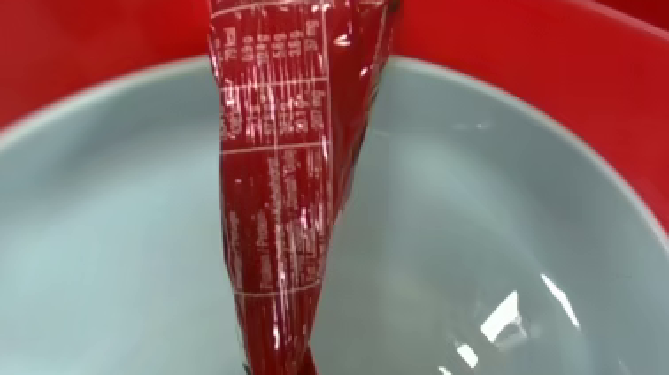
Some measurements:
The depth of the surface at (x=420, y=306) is 12.3 centimeters.
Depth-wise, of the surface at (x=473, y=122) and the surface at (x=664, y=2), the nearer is the surface at (x=473, y=122).
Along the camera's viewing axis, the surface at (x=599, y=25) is 14.1 centimeters out.
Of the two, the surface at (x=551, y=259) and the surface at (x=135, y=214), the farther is the surface at (x=551, y=259).
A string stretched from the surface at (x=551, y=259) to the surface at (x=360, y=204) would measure 4.5 centimeters.
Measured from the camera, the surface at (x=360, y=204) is 11.6 centimeters away.
